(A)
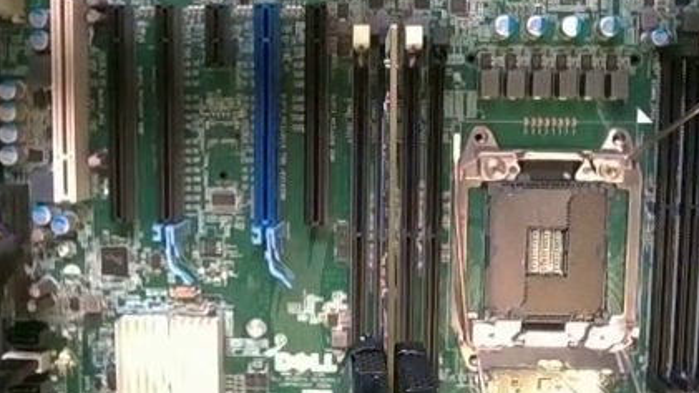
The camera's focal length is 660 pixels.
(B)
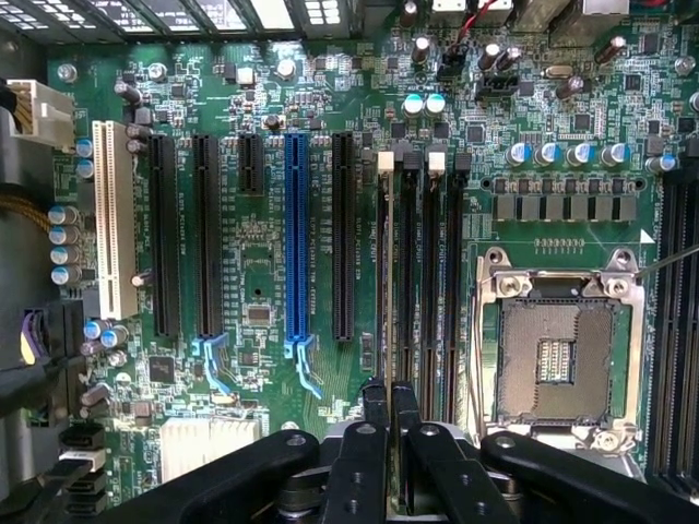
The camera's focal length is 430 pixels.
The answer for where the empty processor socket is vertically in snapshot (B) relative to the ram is down.
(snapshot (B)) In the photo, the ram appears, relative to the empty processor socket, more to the left.
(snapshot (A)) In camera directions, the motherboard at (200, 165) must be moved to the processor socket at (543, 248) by 14.3 centimetres to the right, 3.4 centimetres down and 0.6 centimetres back.
